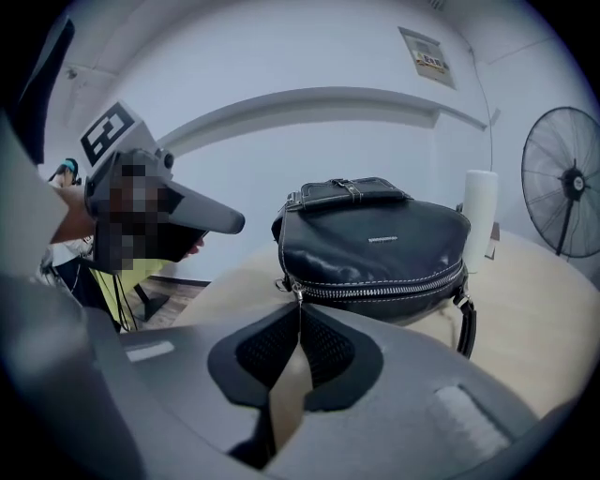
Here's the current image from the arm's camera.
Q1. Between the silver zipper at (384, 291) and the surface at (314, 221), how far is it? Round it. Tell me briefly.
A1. The surface at (314, 221) and the silver zipper at (384, 291) are 5 in apart.

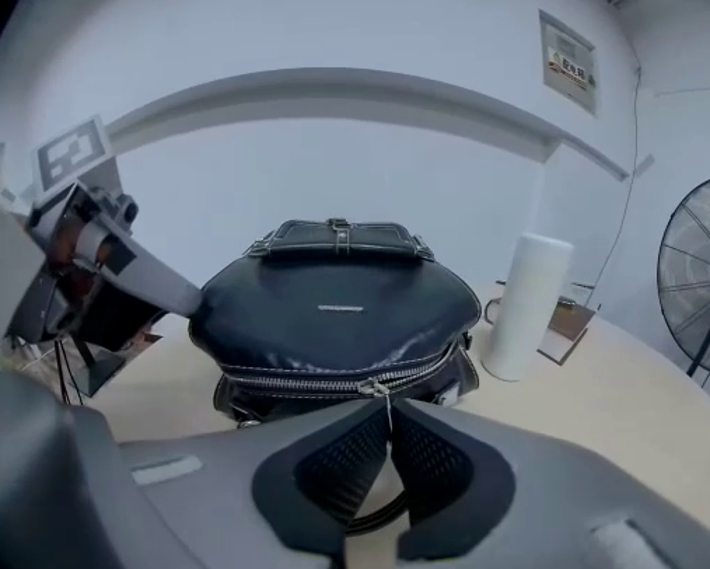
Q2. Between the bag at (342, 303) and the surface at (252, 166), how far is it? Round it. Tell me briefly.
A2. The surface at (252, 166) and the bag at (342, 303) are 39 in apart.

